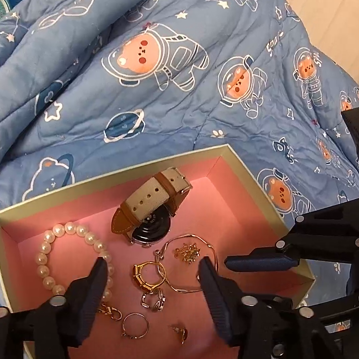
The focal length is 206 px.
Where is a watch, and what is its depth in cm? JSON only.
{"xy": [152, 205], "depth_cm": 12.0}
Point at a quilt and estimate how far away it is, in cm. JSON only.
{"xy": [118, 91], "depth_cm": 17.6}
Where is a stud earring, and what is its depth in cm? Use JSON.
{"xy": [181, 332], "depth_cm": 13.3}
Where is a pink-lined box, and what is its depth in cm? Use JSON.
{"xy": [269, 199], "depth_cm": 15.1}
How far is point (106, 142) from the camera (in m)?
0.200
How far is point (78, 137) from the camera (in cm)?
19.3
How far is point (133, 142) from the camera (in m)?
0.208
